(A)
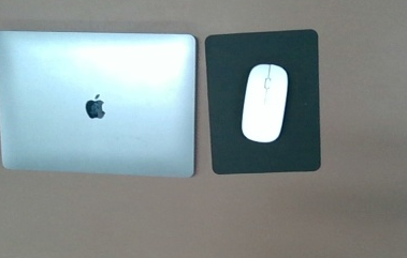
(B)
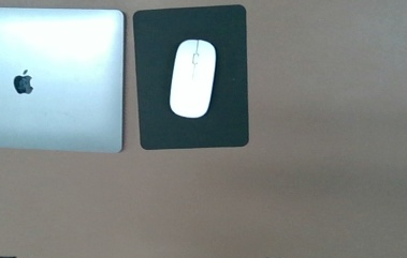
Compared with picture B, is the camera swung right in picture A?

no

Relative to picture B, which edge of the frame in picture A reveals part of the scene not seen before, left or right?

left

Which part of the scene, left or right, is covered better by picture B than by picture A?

right

